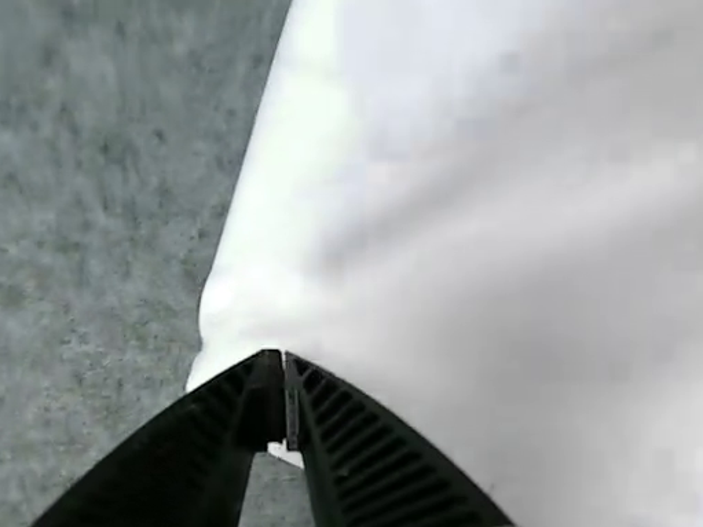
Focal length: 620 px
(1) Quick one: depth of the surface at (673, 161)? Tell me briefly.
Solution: The depth is 6.4 in.
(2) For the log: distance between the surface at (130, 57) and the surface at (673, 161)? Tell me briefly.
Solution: roughly 5.3 in
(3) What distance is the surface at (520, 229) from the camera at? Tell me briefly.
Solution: That's 6.3 in.
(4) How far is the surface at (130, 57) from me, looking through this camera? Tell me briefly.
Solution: It's 5.5 in away.
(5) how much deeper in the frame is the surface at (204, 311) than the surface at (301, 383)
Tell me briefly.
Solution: The surface at (204, 311) is farther by 1.6 in.
